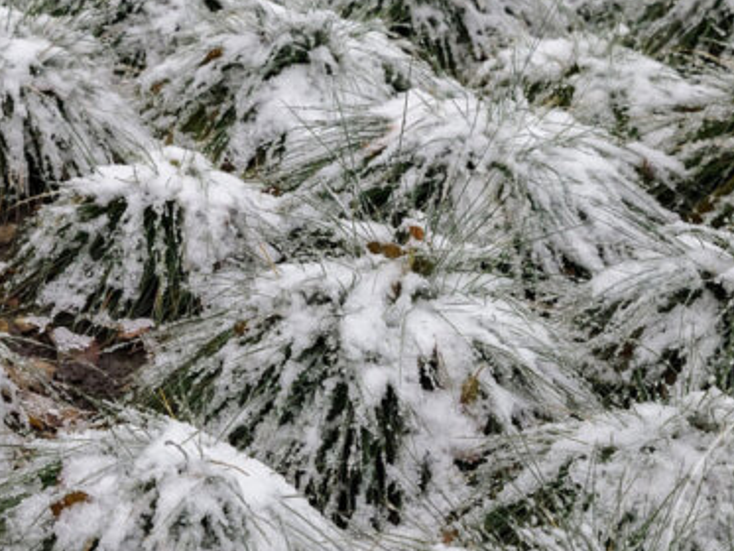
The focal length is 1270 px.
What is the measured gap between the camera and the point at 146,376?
108 inches

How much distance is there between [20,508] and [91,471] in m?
0.15

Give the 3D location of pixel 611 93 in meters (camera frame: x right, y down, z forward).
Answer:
(0.66, -0.50, 3.61)

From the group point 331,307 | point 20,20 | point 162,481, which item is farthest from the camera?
point 20,20

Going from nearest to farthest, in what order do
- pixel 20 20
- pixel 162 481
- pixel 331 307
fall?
pixel 162 481, pixel 331 307, pixel 20 20

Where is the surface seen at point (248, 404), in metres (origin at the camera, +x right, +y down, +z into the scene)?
(-0.24, 0.26, 2.59)

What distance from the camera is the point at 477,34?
389cm

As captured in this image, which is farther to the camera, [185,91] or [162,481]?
[185,91]

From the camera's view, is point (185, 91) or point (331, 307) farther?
point (185, 91)

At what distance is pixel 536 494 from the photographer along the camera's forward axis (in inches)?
99.1

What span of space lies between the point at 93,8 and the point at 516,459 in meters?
1.87

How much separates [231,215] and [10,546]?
1.05 m

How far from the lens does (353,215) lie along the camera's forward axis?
3.07 metres

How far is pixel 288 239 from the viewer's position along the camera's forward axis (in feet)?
9.89

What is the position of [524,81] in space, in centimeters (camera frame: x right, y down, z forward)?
(43, -55, 364)

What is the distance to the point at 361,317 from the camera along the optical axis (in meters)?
2.67

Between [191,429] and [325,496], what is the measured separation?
0.31m

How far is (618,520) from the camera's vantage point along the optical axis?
2441mm

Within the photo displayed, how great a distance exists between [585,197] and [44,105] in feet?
4.48

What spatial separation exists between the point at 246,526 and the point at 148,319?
32.5 inches

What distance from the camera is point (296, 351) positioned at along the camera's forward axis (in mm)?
2609

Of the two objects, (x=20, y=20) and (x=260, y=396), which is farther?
(x=20, y=20)

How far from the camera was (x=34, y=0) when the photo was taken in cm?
349
